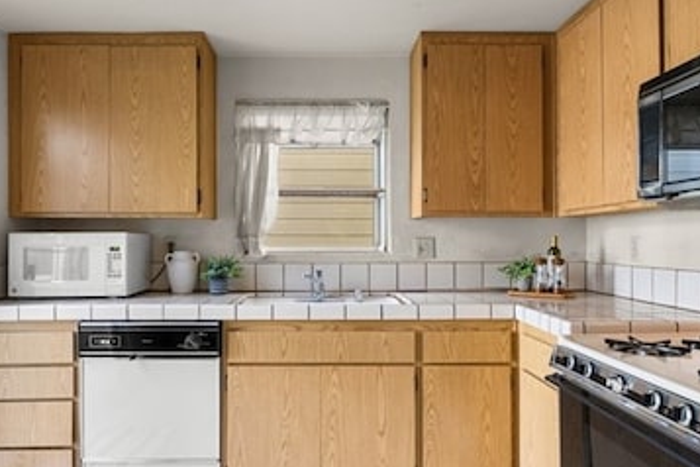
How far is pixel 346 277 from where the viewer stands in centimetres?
327

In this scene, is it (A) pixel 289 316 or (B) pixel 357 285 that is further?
(B) pixel 357 285

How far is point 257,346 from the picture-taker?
2615mm

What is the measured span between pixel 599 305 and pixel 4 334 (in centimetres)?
256

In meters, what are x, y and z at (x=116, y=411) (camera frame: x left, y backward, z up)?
(1.01, -2.58, -0.77)

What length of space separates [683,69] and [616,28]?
642mm

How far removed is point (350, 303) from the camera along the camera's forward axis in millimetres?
2685

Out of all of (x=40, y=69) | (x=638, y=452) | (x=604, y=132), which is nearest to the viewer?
(x=638, y=452)

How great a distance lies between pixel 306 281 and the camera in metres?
3.26

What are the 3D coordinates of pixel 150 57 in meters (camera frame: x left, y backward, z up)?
(0.98, -2.90, 0.86)

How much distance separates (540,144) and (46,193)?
2.44 metres

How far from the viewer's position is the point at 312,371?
103 inches

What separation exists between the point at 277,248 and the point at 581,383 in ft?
6.30

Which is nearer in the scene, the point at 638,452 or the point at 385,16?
the point at 638,452

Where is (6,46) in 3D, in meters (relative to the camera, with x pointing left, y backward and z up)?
(1.69, -2.89, 0.92)

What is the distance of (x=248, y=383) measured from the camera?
8.57ft

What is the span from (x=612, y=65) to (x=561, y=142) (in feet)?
1.85

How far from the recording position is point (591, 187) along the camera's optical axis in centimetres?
257

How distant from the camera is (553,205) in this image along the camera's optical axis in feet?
9.82

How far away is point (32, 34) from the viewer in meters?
2.89

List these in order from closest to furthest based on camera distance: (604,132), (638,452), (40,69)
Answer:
(638,452) < (604,132) < (40,69)

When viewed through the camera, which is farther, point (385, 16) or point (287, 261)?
point (287, 261)

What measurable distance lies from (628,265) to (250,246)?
1.90m
